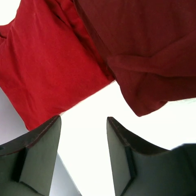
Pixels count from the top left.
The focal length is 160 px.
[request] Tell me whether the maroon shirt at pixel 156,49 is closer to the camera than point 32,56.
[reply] yes
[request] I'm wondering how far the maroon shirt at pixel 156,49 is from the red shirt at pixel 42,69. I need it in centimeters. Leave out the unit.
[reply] 19.3
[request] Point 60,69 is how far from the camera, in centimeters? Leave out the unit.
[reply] 25.6
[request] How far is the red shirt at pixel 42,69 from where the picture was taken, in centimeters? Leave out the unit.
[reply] 28.7
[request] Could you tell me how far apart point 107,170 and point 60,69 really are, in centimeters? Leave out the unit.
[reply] 23.1
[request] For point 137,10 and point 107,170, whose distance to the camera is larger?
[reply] point 107,170
